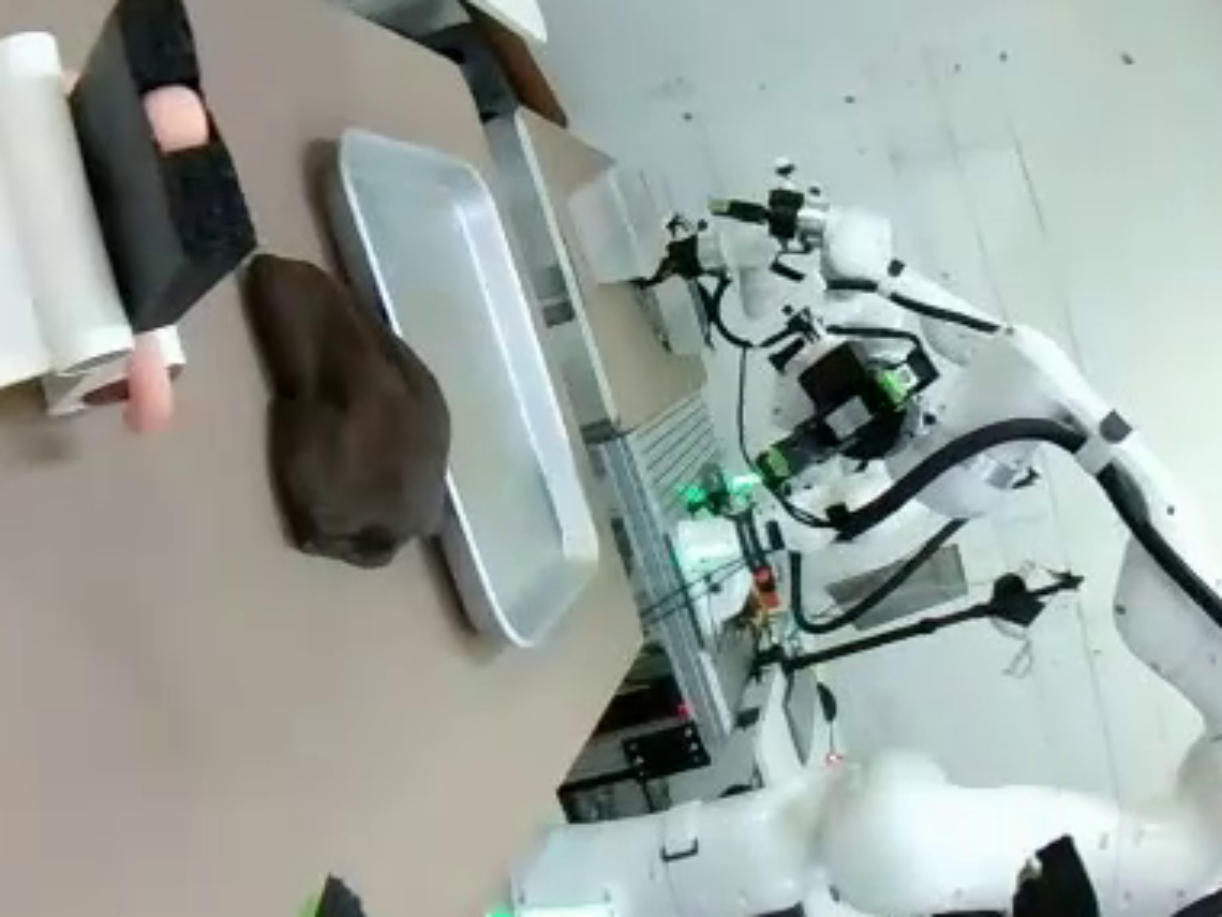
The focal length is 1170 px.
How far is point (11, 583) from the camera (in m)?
0.37
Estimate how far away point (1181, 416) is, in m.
3.46
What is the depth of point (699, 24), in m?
3.76
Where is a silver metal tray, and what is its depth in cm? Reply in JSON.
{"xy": [422, 242], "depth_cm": 86.1}
